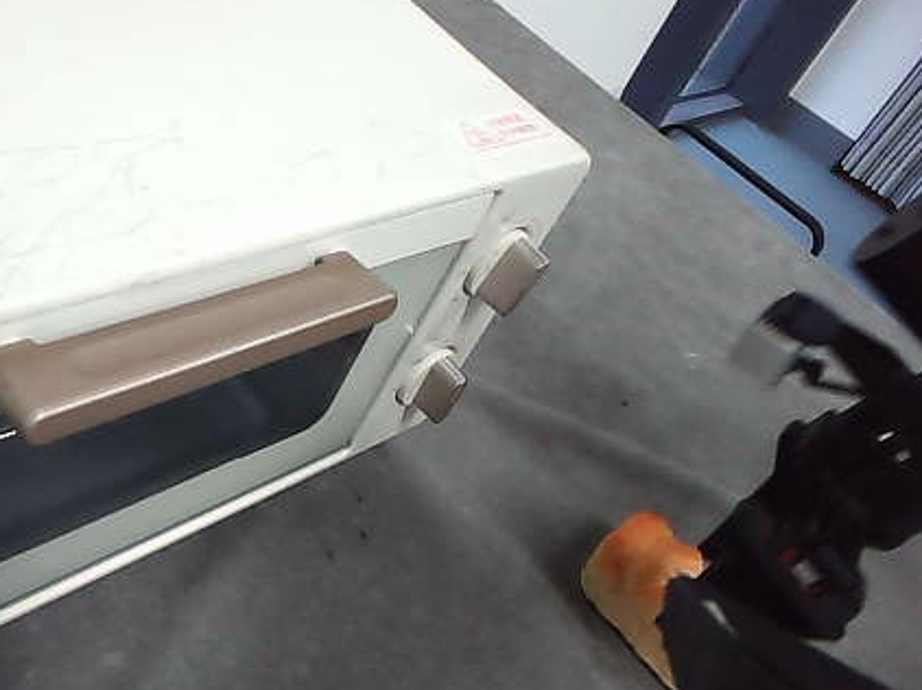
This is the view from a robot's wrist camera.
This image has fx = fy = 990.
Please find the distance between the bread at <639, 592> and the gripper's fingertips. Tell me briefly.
approx 409 millimeters
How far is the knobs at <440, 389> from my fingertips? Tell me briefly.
Distance is 353 millimeters.
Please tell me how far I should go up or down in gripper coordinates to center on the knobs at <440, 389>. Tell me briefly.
It's 102 millimeters down.
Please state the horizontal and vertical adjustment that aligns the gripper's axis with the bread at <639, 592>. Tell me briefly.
Shift 156 millimeters right and 204 millimeters down.
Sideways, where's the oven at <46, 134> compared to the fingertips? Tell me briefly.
From here, 83 millimeters left.
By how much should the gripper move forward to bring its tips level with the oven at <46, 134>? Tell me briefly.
Approximately 197 millimeters.
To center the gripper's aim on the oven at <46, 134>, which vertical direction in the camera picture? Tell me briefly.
Direction: up.
